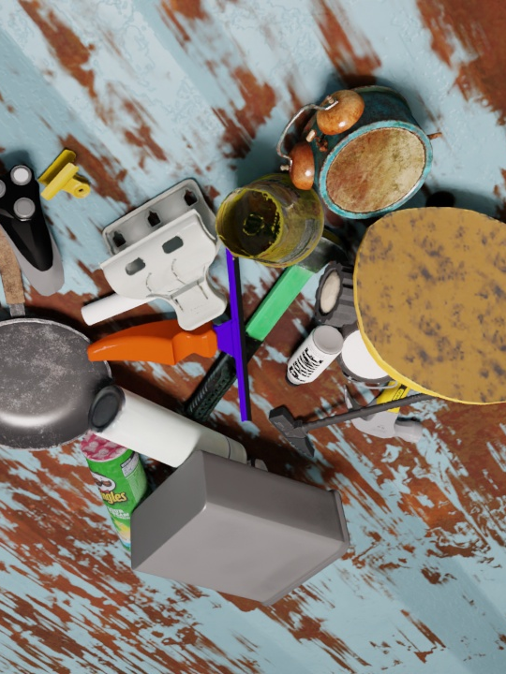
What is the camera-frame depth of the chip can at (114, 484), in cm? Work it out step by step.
Edge pixels: (83, 437), (129, 547)
True size across the line of sight ≈ 16.7 cm
Apparent size = √((129 - 83)² + (547 - 437)²) = 119 px
Focal length ≈ 860 px
Depth = focal length × true size / apparent size = 860 × 16.7 / 119 = 120.7 cm
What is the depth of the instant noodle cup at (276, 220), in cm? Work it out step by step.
Edge pixels: (215, 220), (324, 220)
True size across the line of sight ≈ 10.9 cm
Apparent size = 324 - 215 = 109 px
Depth = focal length × true size / apparent size = 860 × 10.9 / 109 = 86.0 cm
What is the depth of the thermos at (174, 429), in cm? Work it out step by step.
Edge pixels: (95, 395), (247, 462)
True size across the line of sight ≈ 21.2 cm
Apparent size = √((247 - 95)² + (462 - 395)²) = 166 px
Depth = focal length × true size / apparent size = 860 × 21.2 / 166 = 109.8 cm
